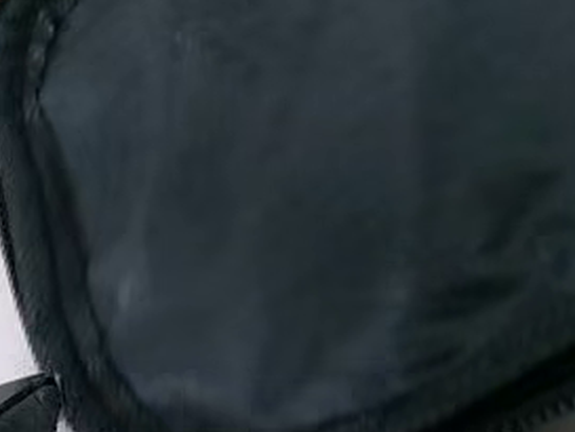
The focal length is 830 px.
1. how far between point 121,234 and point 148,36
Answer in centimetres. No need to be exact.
Around 4 cm
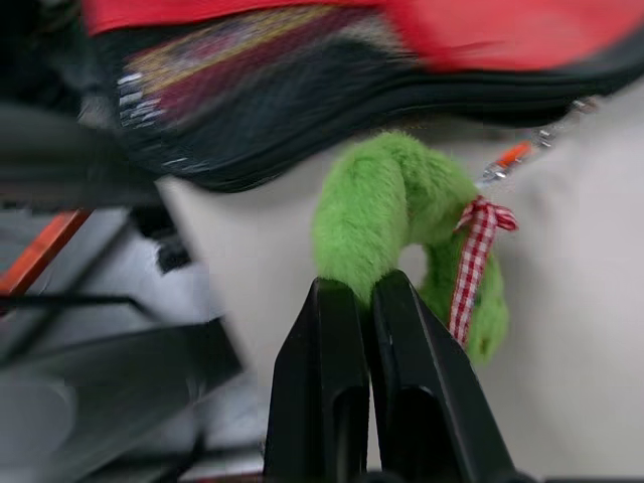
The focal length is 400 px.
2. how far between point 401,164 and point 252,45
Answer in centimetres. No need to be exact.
Around 9 cm
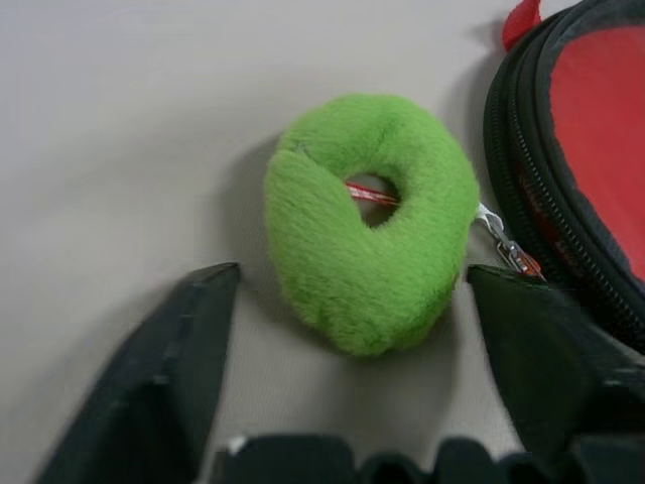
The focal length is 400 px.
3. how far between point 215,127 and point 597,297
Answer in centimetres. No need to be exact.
Around 11 cm
